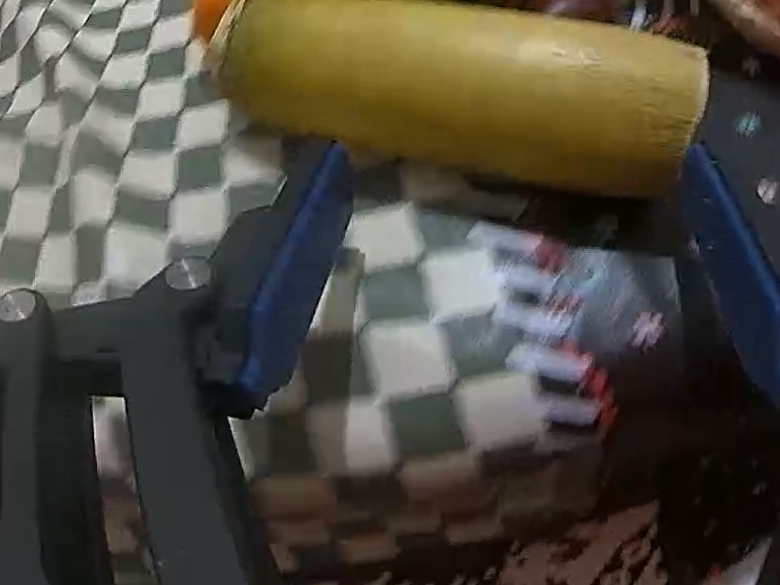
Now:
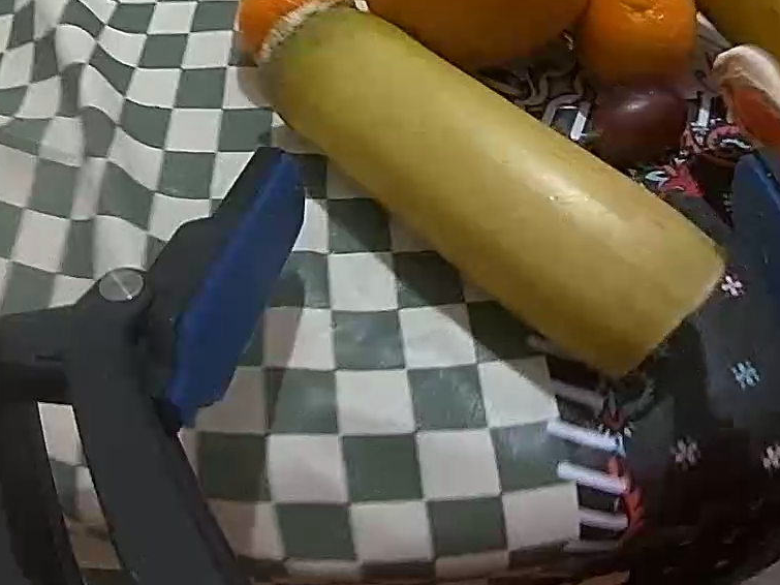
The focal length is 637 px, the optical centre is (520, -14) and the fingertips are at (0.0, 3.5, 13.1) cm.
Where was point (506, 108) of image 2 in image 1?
[453, 9]
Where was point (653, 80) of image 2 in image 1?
out of view
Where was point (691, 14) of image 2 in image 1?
out of view
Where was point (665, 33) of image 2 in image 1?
out of view
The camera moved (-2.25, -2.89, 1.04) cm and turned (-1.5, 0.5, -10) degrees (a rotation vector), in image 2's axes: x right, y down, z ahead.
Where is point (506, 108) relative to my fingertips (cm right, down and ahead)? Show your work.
Same point in image 1: (453, 9)
Lens distortion: small
With the camera's turn undone = (453, 9) rotated by (1.5, -0.5, 10) degrees = (446, -20)
Disparity in y = -20 - 108 = -128 px
Pixels from centre = -20 - (-14) = -6 px
Depth = (focal length * move down - pixels from centre * move ahead) / disparity = (637 * (-2.89) - (-6) * 1.04) / (-128) = (-1840.93 - (-6.24)) / (-128) = -1834.69 / (-128) = 14.3 cm
Right of the camera = (x - centre x) * depth / focal length = (506 - 520) * 14.3 / 637 = -0.3 cm
Down from the camera = (y - centre y) * depth / focal length = (108 - (-14)) * 14.3 / 637 = 2.7 cm
Offset = (right, down, depth) - fingertips = (-0.3, 2.7, 14.3) - (0.0, 3.5, 13.1) = (-0.3, -0.8, 1.2) cm
Is that point where the fingertips would close? maybe
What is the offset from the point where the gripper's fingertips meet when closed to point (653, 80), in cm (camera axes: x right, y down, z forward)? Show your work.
Same point in image 1: out of view, so can't triangulate
Estimated depth ≈ 17.3 cm
Right of the camera = (x - centre x) * depth / focal length = (653 - 520) * 17.3 / 637 = 3.6 cm
Down from the camera = (y - centre y) * depth / focal length = (80 - (-14)) * 17.3 / 637 = 2.6 cm
Offset = (right, down, depth) - fingertips = (3.6, 2.6, 17.3) - (0.0, 3.5, 13.1) = (3.6, -0.9, 4.2) cm
Is that point where the fingertips would close? no
